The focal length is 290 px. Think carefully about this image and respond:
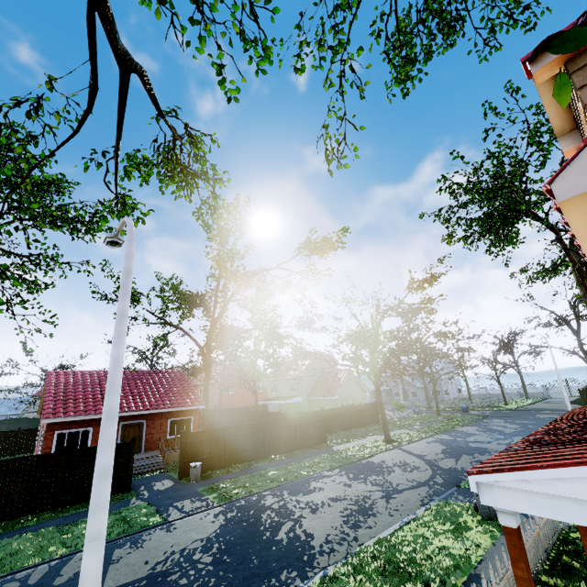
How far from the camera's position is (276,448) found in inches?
847

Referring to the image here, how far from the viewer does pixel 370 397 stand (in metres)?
64.4

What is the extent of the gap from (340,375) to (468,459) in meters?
21.7

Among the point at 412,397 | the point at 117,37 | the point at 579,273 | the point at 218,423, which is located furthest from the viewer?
the point at 412,397

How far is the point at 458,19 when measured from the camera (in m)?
10.7

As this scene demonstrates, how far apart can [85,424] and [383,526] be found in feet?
64.4

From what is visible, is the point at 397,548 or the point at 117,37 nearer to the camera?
the point at 117,37

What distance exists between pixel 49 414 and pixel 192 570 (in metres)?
16.0

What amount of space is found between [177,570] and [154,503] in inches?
246

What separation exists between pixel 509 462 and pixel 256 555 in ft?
29.6

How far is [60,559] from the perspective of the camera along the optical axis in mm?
9523

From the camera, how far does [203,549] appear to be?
372 inches

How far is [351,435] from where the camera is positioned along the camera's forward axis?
2791 centimetres

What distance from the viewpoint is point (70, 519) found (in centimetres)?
1230

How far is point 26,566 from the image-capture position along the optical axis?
30.1 feet

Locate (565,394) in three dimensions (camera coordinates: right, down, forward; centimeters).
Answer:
(2602, 970, 2808)

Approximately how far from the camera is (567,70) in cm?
362

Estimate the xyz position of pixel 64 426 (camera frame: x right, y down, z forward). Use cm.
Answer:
(-1486, 861, 1906)

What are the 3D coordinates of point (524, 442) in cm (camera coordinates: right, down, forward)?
(351, 227, 446)

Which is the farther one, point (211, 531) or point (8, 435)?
point (8, 435)

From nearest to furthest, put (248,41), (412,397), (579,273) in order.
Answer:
(248,41) → (579,273) → (412,397)

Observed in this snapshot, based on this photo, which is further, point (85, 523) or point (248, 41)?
point (85, 523)

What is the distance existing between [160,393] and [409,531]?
20898 mm
